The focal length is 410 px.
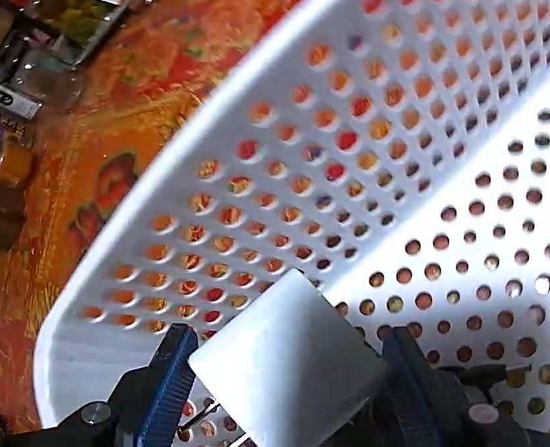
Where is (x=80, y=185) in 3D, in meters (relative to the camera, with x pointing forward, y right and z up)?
(0.403, -0.210, 0.041)

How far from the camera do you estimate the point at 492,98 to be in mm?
163

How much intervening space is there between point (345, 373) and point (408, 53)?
107mm

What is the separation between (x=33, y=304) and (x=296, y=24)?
44.3 centimetres

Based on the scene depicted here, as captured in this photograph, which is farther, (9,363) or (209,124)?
(9,363)

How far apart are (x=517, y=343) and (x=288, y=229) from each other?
112 millimetres

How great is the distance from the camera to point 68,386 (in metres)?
0.133

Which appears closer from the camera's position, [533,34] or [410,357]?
[410,357]

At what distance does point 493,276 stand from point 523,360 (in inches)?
1.59

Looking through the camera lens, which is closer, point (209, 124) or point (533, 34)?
point (209, 124)

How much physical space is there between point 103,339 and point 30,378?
0.341m

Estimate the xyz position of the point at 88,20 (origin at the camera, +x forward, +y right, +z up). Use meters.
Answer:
(0.452, -0.250, 0.267)

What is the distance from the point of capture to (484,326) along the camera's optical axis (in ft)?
0.514

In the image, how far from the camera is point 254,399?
0.100m

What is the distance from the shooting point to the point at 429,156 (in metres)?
0.169

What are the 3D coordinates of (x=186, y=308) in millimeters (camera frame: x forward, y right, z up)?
(176, -39, -38)

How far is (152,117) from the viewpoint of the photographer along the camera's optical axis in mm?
355

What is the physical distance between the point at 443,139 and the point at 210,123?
4.12 inches

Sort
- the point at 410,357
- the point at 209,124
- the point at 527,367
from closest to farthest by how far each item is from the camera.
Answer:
1. the point at 410,357
2. the point at 209,124
3. the point at 527,367

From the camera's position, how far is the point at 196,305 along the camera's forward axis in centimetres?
17.3

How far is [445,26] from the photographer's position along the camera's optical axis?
12.6 cm

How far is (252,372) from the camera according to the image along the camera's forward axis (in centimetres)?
10.3

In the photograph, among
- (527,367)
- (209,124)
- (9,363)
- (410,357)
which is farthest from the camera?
(9,363)
